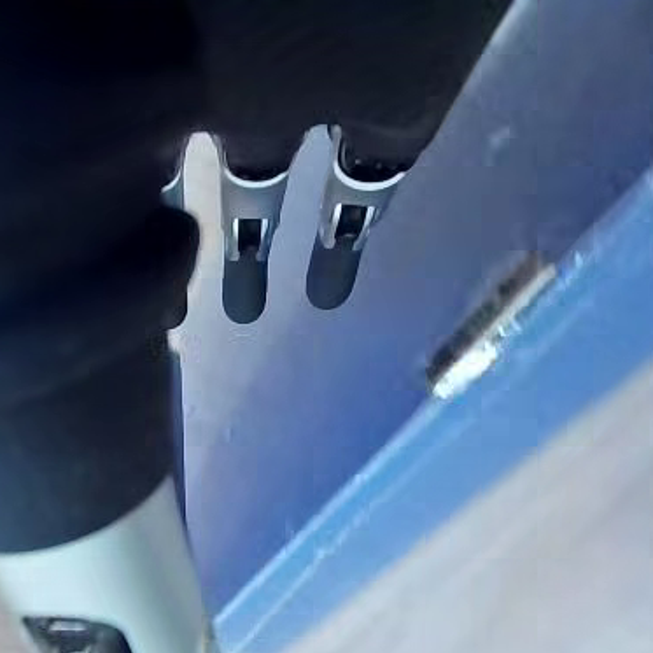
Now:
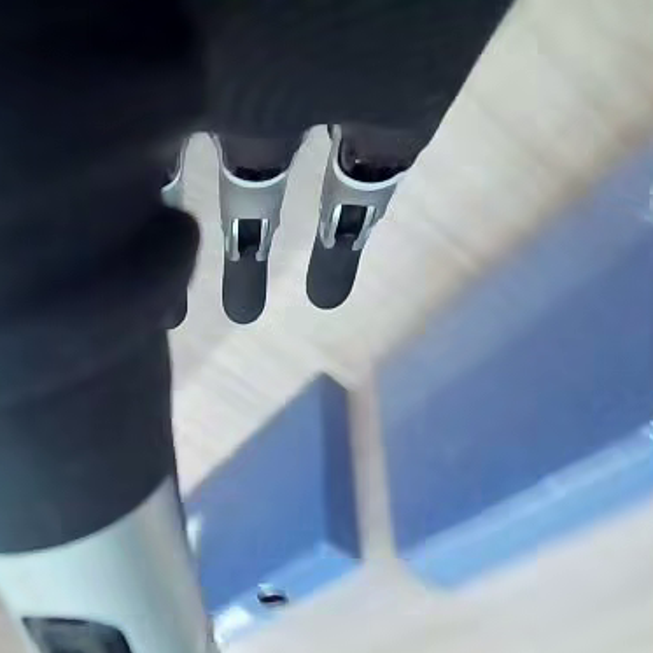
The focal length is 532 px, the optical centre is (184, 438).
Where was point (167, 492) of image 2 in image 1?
on the gripper
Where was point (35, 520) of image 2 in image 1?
on the gripper
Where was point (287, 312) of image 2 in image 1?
hidden
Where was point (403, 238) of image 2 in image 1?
hidden
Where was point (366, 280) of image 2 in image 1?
hidden
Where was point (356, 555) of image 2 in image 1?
hidden
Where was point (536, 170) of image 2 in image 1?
hidden
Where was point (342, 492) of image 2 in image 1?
hidden
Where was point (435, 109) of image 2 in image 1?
on the gripper
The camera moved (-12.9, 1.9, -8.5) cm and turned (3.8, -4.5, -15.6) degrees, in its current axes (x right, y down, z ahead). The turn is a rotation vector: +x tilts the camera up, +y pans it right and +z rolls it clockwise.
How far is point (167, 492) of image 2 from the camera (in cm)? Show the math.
Match in image 1: it moves with the camera, so can't triangulate
Depth ≈ 7.3 cm
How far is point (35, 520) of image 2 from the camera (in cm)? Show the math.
Match in image 1: it moves with the camera, so can't triangulate
Depth ≈ 6.5 cm
